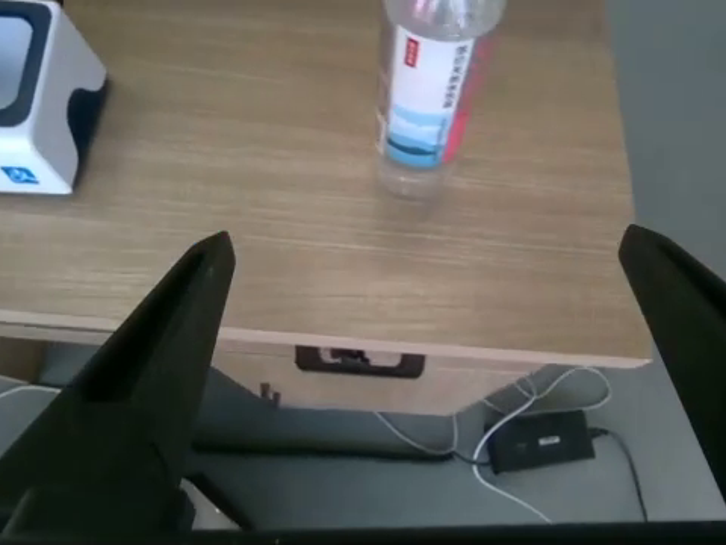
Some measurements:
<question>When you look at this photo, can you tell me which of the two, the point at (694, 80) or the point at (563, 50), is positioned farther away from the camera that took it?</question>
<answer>The point at (694, 80).</answer>
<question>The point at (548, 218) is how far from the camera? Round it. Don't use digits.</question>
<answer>Fourteen inches.</answer>
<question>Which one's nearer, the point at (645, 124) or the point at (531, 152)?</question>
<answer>The point at (531, 152).</answer>
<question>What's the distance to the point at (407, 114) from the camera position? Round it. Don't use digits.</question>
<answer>Eleven inches.</answer>
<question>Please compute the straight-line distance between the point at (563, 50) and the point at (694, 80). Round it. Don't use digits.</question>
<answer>Fifty inches.</answer>
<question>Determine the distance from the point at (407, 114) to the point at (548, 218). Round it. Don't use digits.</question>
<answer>Six inches.</answer>
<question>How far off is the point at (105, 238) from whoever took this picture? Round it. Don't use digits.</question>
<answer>Fourteen inches.</answer>
